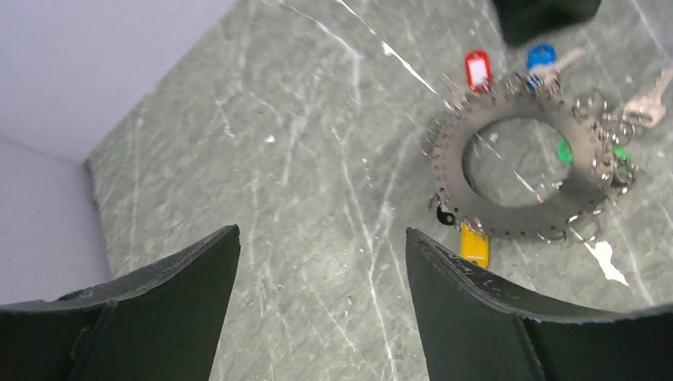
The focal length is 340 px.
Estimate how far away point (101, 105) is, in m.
0.58
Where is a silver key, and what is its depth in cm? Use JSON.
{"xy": [644, 113], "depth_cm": 26.9}
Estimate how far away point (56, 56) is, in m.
0.50
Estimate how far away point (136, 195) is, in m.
0.53
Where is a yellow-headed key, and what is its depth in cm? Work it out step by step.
Pixel: (475, 248)
Edges: (461, 245), (489, 245)
Apparent span = 489 - 461 = 28 px
Real span ≈ 2.3 cm
Depth = focal length × real span / apparent span = 340 × 2.3 / 28 = 27.9 cm
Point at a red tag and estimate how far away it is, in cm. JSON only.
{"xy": [478, 67], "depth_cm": 33.9}
